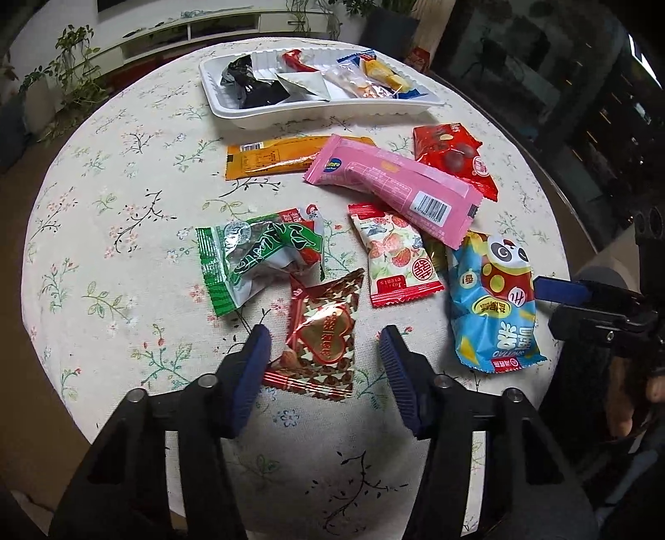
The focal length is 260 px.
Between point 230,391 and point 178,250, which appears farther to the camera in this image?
point 178,250

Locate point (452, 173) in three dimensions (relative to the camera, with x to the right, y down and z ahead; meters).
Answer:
(0.098, -0.073, 0.171)

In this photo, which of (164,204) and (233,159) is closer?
(164,204)

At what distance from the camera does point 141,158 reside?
0.171 meters

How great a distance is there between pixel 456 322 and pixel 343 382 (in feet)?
0.237

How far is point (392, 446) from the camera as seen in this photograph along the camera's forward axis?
0.347ft

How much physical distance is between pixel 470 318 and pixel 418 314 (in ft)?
0.106

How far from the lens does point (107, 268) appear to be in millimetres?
125

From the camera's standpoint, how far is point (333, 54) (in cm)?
29.9

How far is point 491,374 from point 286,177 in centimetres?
19.8

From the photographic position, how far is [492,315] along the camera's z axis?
11.9cm

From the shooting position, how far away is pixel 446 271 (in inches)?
6.30

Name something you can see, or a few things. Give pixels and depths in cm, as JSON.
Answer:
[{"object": "heart-print packet", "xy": [322, 345], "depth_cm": 11.0}, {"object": "floral tablecloth", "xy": [125, 175], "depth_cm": 16.1}]

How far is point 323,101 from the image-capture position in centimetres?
19.0

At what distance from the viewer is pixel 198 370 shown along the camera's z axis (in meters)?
0.112

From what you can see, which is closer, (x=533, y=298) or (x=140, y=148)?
(x=533, y=298)

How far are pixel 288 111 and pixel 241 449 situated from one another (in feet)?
0.804

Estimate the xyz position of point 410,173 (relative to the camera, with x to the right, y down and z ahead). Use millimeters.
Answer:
(55, -61, 150)
